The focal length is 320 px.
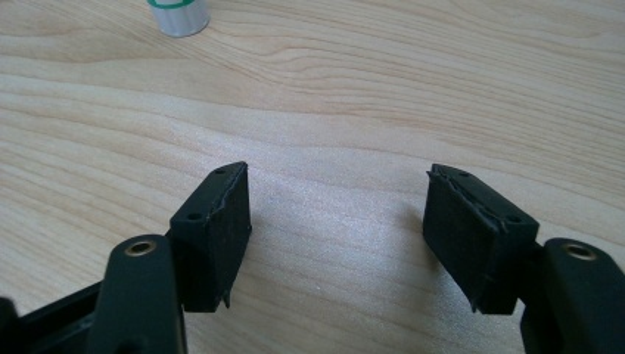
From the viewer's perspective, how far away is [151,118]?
4.99 inches

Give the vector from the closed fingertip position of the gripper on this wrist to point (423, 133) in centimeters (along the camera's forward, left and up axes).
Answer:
(1.3, -3.5, 2.6)

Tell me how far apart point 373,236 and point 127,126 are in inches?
4.05

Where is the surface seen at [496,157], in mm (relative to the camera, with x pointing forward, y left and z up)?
(120, -70, 8)

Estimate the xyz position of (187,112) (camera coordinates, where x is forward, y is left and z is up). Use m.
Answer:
(0.129, 0.050, 0.026)

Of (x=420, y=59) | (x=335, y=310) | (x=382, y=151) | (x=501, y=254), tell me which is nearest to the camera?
(x=501, y=254)

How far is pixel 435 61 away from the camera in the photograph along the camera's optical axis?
0.476ft

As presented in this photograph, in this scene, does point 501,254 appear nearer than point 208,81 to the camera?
Yes

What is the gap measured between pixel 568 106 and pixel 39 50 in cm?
23.4

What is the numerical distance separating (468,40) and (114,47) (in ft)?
0.546

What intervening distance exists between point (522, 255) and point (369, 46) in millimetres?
115

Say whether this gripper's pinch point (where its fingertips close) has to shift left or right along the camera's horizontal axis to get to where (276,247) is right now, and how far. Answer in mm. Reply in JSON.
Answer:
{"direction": "left", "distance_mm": 20}

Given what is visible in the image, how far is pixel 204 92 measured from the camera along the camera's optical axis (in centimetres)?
13.4

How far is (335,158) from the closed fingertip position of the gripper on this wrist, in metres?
0.017

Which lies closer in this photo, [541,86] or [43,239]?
[43,239]

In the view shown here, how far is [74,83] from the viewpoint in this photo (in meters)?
0.136

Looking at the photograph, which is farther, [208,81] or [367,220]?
[208,81]

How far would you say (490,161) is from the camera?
0.119 meters

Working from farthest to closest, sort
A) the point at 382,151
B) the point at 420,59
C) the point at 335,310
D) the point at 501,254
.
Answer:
the point at 420,59, the point at 382,151, the point at 335,310, the point at 501,254

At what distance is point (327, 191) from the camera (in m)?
0.112

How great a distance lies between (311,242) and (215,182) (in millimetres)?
38

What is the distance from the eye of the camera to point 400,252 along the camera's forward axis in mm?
102

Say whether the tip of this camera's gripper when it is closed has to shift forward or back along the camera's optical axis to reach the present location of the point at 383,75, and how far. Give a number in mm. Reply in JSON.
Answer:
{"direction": "forward", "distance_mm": 27}

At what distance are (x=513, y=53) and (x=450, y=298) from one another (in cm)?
12.0

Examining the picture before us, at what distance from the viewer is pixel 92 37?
15.0 cm

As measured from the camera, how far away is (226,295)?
75 mm

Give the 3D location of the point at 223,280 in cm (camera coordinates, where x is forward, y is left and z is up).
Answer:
(7.2, 2.0, -2.3)
